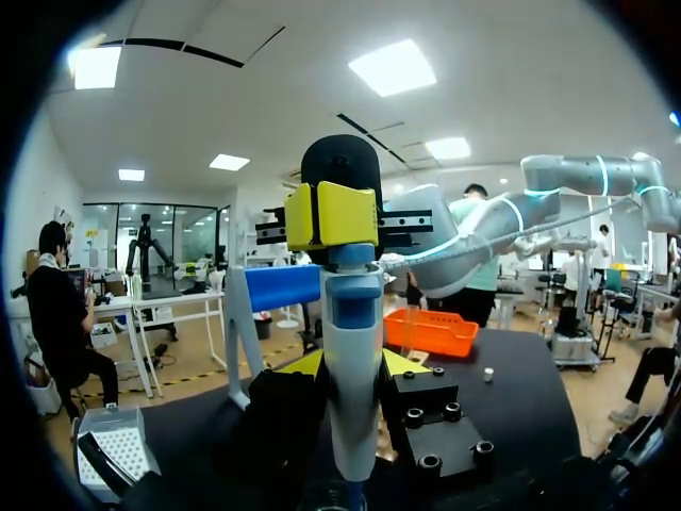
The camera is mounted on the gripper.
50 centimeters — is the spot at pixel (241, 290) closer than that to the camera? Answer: yes
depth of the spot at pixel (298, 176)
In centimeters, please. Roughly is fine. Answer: 418 centimeters
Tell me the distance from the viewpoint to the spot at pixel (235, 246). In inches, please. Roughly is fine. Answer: 176 inches
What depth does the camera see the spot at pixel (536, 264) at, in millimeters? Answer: 3533 millimeters
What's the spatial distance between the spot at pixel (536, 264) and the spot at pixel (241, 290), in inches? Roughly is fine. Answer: 202 inches
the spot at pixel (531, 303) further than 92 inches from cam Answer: yes
